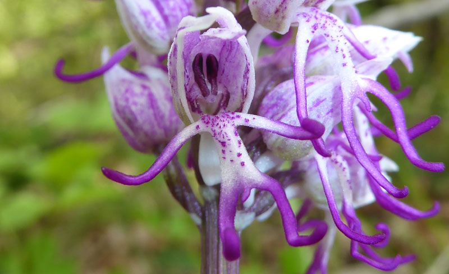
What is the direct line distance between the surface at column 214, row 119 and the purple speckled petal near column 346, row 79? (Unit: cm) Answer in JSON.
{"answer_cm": 1.2}
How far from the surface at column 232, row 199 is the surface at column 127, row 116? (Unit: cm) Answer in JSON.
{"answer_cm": 1.7}
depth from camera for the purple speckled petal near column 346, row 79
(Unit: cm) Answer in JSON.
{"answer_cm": 6.5}
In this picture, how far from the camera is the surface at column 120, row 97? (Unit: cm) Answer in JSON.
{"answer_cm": 7.4}
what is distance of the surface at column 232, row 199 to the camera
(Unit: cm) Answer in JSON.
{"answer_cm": 6.2}
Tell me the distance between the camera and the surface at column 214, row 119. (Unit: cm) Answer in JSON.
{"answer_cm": 6.4}
